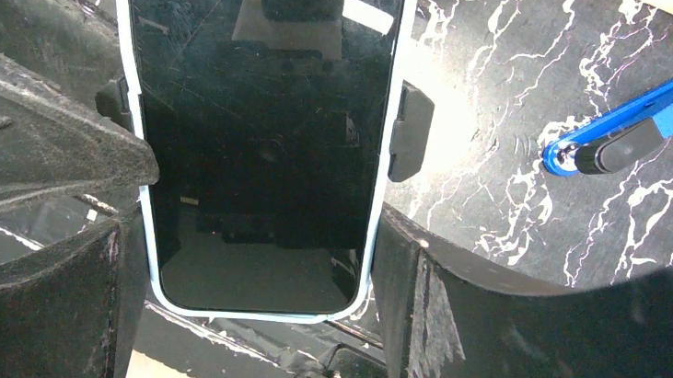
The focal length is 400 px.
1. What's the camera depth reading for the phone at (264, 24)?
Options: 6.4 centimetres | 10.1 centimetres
10.1 centimetres
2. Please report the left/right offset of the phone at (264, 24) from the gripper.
right by 0.3 centimetres
